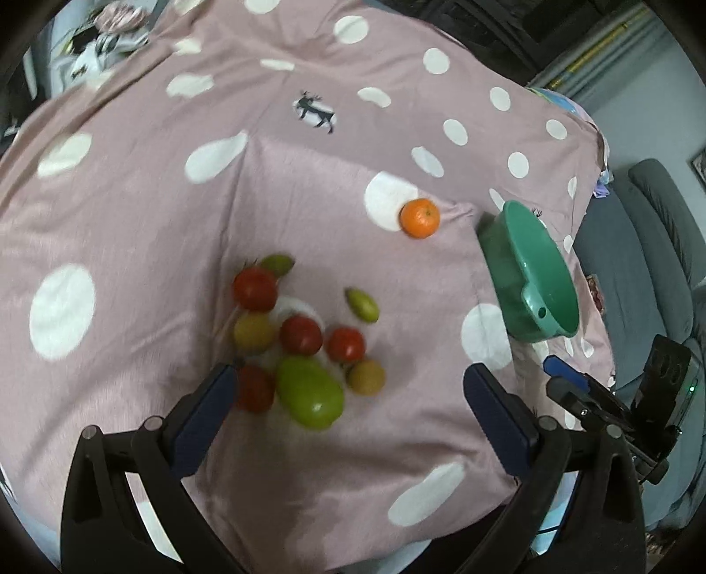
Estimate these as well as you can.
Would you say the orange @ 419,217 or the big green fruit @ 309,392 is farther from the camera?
The orange
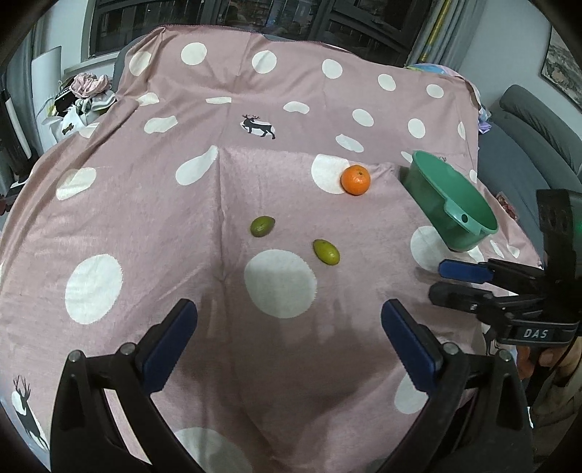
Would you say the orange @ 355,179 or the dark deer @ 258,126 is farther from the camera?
The dark deer
